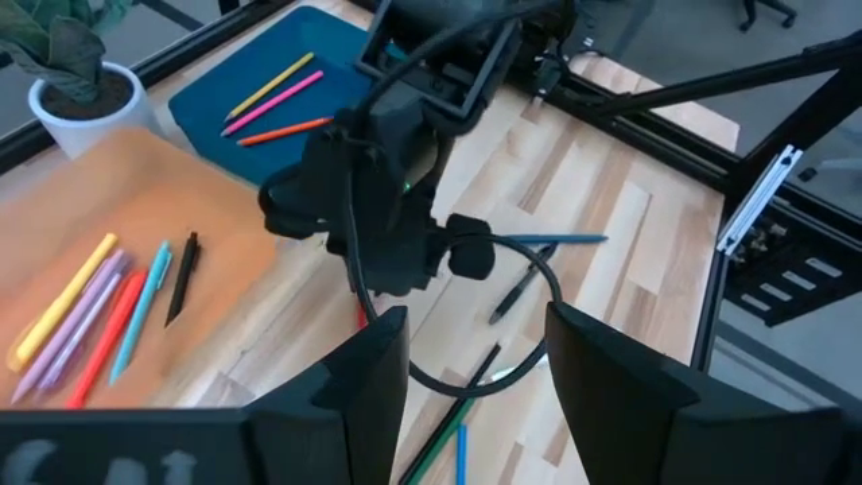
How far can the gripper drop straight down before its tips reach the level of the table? 319 mm.
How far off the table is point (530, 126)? 0 mm.
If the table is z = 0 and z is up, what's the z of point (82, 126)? 72 mm.
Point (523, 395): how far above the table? 0 mm.
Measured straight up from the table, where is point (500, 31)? 281 mm.
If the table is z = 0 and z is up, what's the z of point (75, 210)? 24 mm.
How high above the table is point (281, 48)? 26 mm.
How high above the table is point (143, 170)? 22 mm.
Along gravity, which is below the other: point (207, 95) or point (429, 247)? Point (207, 95).
